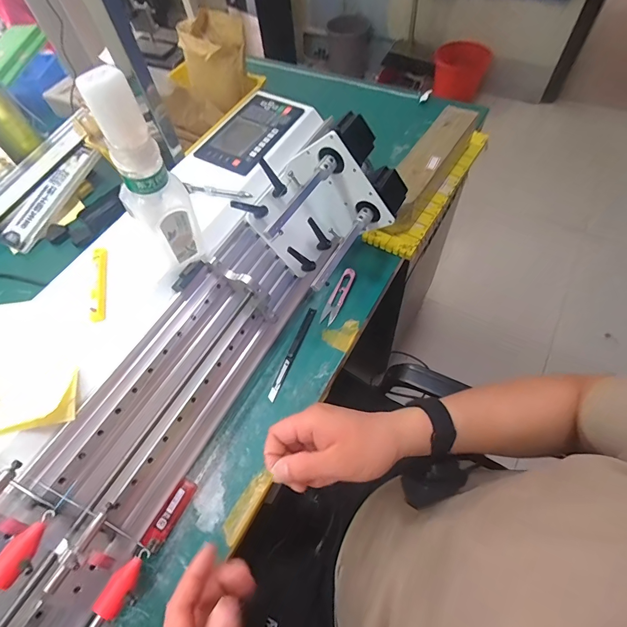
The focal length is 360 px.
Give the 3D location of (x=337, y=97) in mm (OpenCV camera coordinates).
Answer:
(57, -523, 883)

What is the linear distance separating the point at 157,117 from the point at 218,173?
10.0 centimetres

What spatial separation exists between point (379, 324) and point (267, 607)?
0.867 m

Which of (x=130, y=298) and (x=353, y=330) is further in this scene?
(x=353, y=330)

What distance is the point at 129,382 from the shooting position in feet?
1.267

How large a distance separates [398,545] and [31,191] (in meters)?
0.837

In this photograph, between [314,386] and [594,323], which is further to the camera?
[594,323]

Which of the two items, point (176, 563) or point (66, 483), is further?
point (176, 563)

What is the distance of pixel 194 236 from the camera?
410mm

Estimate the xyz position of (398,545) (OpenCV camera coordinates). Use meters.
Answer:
(0.090, 0.245, 0.384)

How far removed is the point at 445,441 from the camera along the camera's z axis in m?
0.364

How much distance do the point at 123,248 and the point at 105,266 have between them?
0.102ft

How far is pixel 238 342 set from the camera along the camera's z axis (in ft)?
1.514

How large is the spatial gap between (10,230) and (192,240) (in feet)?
1.546

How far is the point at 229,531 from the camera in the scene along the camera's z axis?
41.4 cm

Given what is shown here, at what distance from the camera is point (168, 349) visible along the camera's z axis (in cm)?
40.9

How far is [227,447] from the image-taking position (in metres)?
0.460

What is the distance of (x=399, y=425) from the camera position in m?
0.351

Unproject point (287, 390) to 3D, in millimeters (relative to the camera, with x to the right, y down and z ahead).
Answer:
(-35, 102, 488)

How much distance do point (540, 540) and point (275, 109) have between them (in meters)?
0.610

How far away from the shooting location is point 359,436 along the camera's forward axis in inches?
13.25

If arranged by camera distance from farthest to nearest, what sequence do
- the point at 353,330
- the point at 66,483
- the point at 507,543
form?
the point at 353,330 → the point at 66,483 → the point at 507,543

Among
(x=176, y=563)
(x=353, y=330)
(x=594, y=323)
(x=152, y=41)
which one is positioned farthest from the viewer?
(x=594, y=323)
